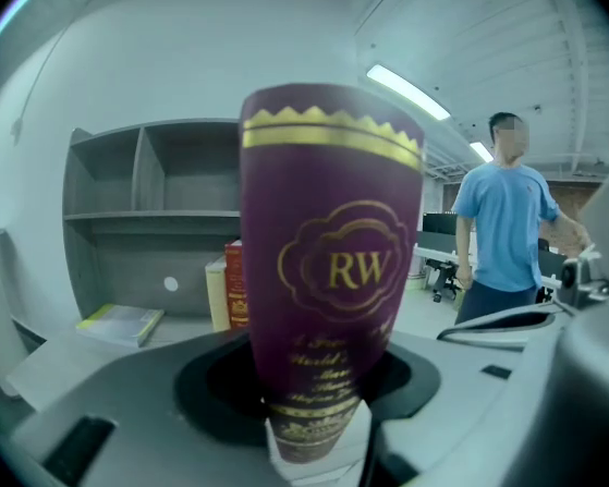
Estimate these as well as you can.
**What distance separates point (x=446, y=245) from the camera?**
Around 166 cm.

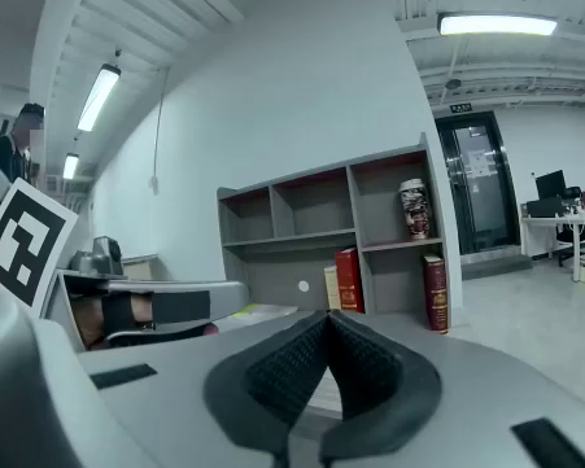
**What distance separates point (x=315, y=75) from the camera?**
Around 73 cm.

